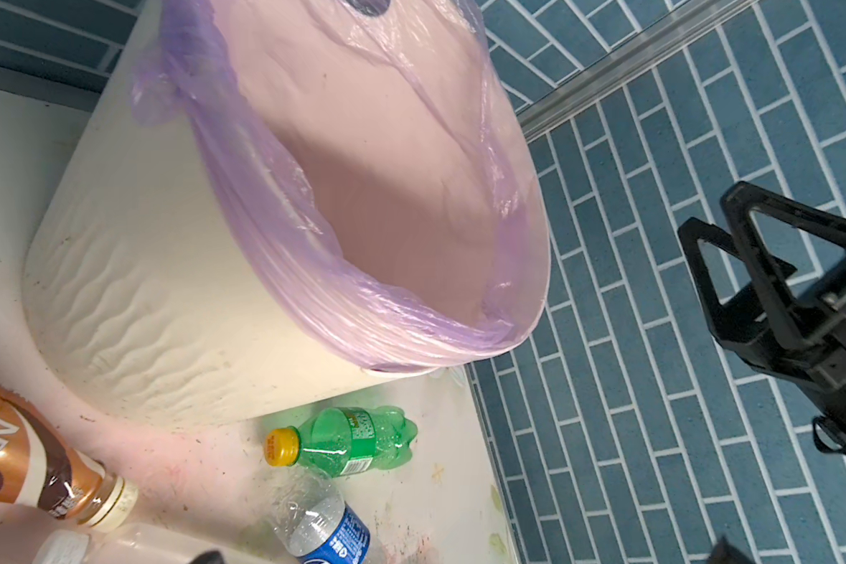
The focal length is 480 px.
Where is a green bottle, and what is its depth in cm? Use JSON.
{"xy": [345, 442], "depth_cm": 45.5}
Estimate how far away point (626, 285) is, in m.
0.68
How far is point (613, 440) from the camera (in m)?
0.69
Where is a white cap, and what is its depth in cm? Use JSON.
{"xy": [62, 552], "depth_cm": 28.9}
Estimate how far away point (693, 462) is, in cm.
63.0
